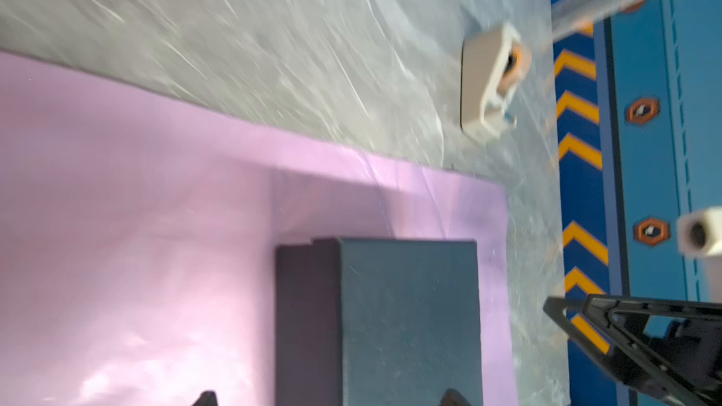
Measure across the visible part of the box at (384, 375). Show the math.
Actual size: about 14.4 cm
Edge pixels: (275, 375), (481, 375)
Apparent size = 481 - 275 = 206 px
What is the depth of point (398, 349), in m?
0.172
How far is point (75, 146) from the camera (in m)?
0.151
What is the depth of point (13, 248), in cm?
13.6
